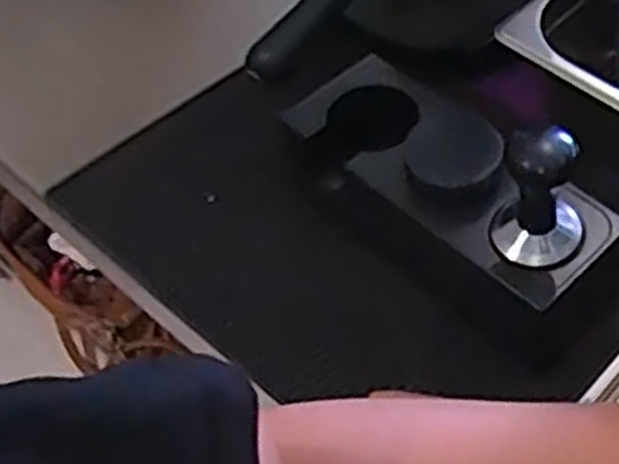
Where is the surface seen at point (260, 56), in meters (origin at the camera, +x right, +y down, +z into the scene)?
(-0.031, -0.132, 0.719)

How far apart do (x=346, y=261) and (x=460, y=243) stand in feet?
0.34

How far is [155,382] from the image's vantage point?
0.885 ft

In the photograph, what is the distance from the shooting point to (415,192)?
59.1 centimetres

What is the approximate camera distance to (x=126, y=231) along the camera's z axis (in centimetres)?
73.4

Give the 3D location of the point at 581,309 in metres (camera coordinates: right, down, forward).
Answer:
(0.189, 0.054, 0.611)

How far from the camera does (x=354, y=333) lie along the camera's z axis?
2.165 feet

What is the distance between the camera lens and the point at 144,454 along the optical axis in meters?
0.26

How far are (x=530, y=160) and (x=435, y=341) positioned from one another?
17.7 cm

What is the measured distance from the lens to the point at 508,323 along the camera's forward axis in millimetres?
618

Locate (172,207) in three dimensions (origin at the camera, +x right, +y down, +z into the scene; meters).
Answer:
(-0.094, -0.018, 0.726)

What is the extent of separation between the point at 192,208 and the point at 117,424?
0.47 metres

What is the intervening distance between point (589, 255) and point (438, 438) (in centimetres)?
22.8

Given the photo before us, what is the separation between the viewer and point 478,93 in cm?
72.8

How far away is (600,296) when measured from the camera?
1.986 feet

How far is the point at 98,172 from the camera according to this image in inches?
30.06
